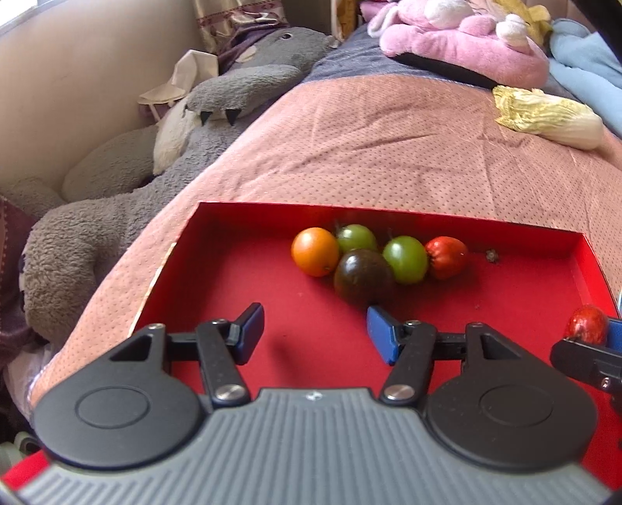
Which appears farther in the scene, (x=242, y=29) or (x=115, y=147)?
(x=242, y=29)

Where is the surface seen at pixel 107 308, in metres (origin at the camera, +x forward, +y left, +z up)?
(0.190, 0.173, -0.058)

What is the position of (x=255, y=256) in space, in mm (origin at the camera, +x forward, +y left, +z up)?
(208, 44, -12)

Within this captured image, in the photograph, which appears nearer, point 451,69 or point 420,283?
point 420,283

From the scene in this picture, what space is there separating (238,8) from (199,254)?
1361 millimetres

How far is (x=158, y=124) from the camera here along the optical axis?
86.1 centimetres

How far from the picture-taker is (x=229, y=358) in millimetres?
77

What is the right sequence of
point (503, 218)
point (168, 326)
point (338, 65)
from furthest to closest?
point (338, 65)
point (503, 218)
point (168, 326)

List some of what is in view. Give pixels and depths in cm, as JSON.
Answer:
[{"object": "red tray", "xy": [241, 272], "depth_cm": 20.0}, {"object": "orange fruit", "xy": [315, 251], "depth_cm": 18.0}, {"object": "dark purple fruit", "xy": [363, 277], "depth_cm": 16.0}, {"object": "red fruit", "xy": [446, 257], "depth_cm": 17.3}]

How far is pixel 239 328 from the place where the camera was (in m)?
0.108

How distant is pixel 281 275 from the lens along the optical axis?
0.197 m

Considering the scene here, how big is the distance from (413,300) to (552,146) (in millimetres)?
353

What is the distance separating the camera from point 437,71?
44.1 cm

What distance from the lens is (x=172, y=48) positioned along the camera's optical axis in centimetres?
95.0

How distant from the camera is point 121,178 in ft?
2.248

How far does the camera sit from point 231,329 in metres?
0.106

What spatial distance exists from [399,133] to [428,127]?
0.051 meters

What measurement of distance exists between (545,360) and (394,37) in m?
0.584
